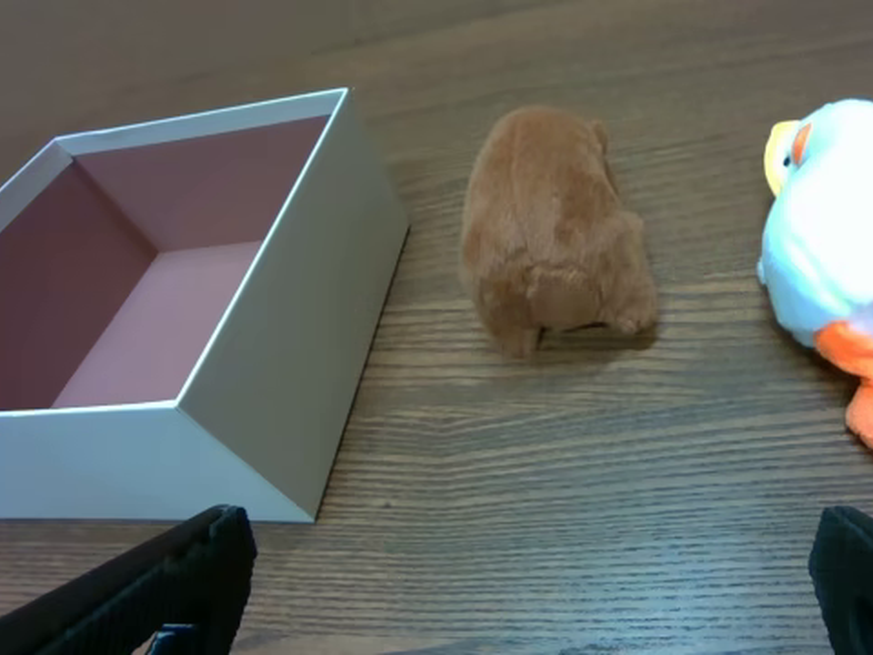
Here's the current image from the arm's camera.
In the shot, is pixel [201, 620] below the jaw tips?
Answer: Yes
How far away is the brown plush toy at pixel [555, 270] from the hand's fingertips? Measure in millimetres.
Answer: 149 mm
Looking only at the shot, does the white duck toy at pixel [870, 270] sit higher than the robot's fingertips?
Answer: Yes
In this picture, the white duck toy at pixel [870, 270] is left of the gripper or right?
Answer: Right
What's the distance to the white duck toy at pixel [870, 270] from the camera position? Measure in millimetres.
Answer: 208 mm
